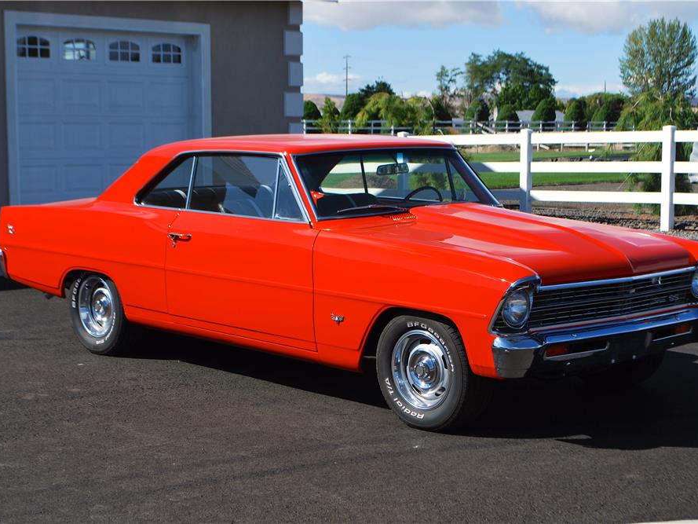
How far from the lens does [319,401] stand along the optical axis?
20.0 ft

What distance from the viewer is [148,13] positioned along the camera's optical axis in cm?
1355

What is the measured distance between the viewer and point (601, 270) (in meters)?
5.25

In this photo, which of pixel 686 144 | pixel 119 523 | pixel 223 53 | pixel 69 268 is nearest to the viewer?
pixel 119 523

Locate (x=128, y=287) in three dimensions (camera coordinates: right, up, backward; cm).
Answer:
(-154, -18, -698)

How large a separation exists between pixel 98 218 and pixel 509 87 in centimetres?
7423

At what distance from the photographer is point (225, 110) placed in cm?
1429

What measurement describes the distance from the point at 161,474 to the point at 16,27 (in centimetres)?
924

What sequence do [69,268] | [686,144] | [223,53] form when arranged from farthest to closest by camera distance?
[686,144] > [223,53] > [69,268]

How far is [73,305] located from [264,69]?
778 cm

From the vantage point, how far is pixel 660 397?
611cm

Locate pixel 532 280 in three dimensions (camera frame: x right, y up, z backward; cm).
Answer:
(90, -9, -493)

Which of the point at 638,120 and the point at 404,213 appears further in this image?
the point at 638,120

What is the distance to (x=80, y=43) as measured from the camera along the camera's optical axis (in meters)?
13.1

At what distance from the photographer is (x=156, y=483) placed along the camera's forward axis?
15.2 feet

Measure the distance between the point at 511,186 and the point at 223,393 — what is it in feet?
67.7

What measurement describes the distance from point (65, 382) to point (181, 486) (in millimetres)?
2283

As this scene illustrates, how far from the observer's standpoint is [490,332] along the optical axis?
4967 mm

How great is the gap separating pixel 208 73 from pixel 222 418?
9.17 metres

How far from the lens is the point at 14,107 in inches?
488

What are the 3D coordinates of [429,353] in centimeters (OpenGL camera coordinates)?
(43, -49, -537)

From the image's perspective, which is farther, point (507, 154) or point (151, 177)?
point (507, 154)

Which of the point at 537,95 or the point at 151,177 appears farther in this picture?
the point at 537,95
